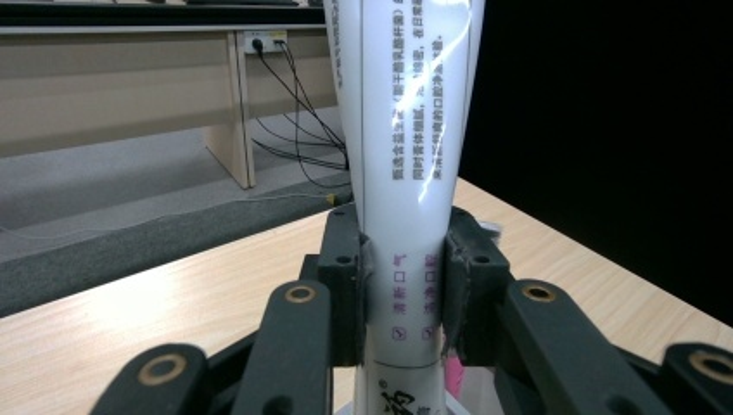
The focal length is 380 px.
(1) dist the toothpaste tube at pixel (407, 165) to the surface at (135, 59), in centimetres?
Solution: approx. 144.4 cm
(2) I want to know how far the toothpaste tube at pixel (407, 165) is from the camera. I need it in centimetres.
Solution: approx. 7.8 cm
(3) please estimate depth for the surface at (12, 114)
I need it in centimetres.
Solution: approx. 110.5 cm
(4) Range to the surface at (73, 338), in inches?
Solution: approx. 11.7 in
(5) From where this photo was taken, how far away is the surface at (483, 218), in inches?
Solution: approx. 19.1 in
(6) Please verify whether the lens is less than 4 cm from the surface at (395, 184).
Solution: no
